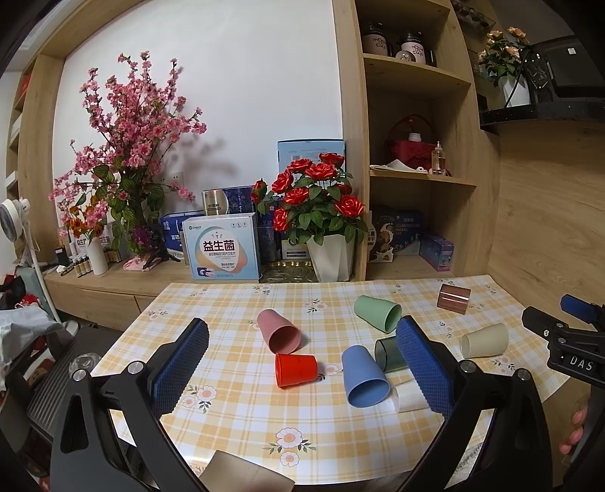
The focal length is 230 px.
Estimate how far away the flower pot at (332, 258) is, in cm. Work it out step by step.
True size ≈ 13.5 cm
Edge pixels: (311, 259), (352, 257)
Apparent size = √((352 - 311)² + (259 - 257)²) = 41 px
Depth = focal length × true size / apparent size = 230 × 13.5 / 41 = 75.7 cm
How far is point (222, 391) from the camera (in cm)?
35.1
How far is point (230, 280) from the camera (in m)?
0.844
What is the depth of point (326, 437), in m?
0.266
